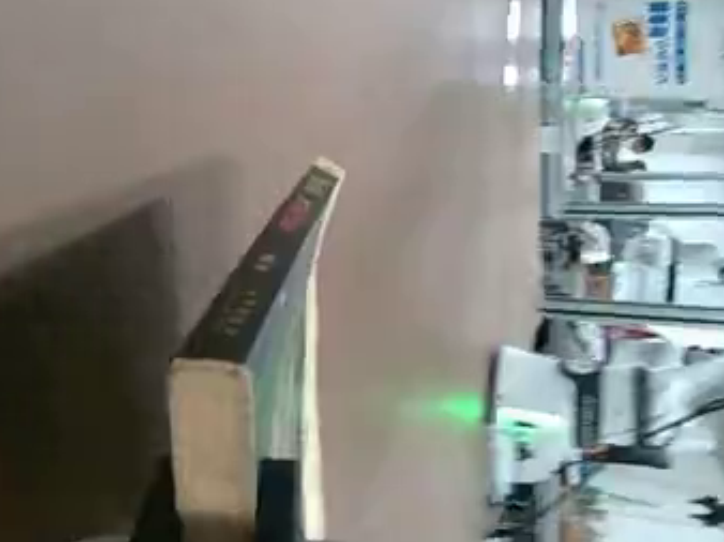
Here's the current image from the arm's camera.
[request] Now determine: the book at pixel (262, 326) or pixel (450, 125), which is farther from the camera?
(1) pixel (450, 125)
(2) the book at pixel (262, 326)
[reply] (1) pixel (450, 125)
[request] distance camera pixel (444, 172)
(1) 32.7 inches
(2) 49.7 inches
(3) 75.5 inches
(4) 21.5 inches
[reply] (1) 32.7 inches
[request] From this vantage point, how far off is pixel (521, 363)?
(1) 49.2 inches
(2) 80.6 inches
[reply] (1) 49.2 inches
